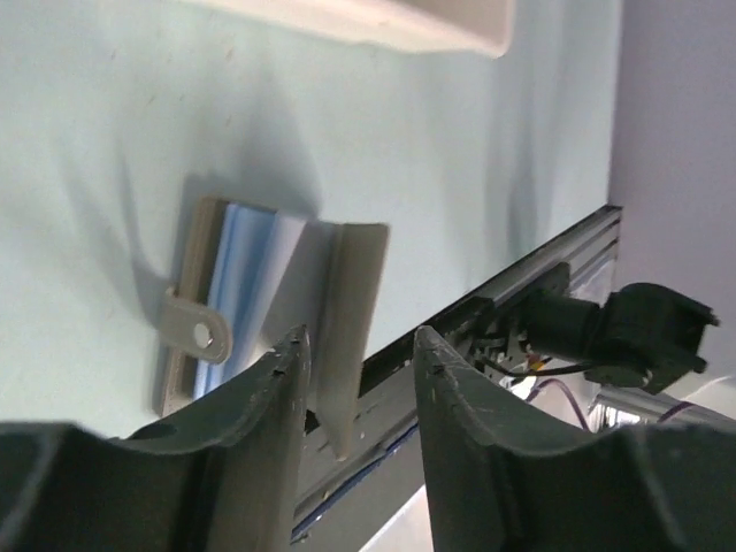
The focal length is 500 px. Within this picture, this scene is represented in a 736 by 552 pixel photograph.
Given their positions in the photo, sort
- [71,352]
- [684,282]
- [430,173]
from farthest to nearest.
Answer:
[684,282] → [430,173] → [71,352]

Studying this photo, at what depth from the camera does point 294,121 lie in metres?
0.25

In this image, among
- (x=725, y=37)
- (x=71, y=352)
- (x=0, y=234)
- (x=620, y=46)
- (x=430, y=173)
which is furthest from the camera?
(x=620, y=46)

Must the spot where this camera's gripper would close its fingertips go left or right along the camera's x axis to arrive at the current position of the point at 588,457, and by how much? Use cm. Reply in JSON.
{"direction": "right", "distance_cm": 2.0}

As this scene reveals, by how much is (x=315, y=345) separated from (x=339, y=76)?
0.15m

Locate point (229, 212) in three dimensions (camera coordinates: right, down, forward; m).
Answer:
(-0.061, -0.028, 0.219)

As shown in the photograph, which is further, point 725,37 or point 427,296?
point 725,37

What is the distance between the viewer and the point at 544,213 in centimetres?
51.2

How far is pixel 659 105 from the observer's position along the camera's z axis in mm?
637

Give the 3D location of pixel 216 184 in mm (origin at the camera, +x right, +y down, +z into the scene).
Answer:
(-69, -41, 224)

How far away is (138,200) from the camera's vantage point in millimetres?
198

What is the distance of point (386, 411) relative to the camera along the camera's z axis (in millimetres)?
352

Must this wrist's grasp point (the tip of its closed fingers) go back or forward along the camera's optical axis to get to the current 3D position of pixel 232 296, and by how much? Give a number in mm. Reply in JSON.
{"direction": "forward", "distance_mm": 75}

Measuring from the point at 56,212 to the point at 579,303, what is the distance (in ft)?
1.42

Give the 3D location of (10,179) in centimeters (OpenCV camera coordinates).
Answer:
(-12.1, -3.2, 16.5)

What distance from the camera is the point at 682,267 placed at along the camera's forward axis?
68.3 cm

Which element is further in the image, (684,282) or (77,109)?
(684,282)

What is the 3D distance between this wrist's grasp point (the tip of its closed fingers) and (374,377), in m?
0.20

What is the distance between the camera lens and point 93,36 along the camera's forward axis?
17.6 cm

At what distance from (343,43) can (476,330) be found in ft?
0.86

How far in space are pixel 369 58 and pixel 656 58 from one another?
519 mm

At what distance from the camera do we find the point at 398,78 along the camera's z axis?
30.5 centimetres

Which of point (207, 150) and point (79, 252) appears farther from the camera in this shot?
point (207, 150)

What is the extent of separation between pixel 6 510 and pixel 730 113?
75.5 centimetres

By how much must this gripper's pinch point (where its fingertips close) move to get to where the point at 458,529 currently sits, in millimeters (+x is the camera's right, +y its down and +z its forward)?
(17, 22, -70)

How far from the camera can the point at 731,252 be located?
0.64 meters

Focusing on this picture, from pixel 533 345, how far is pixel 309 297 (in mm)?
286
